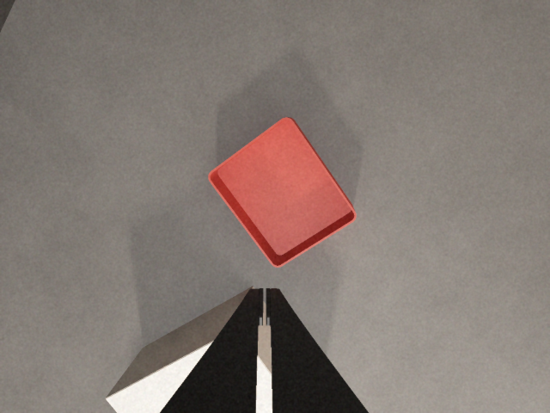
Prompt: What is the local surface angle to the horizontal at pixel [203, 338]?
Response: 90°

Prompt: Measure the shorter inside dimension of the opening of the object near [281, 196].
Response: 8.7 centimetres

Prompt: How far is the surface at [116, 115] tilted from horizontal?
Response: 0°

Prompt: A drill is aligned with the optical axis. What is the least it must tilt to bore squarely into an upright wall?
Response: 74°

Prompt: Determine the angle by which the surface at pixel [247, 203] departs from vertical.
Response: 90°

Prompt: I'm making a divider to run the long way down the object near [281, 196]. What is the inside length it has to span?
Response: 10.4 centimetres

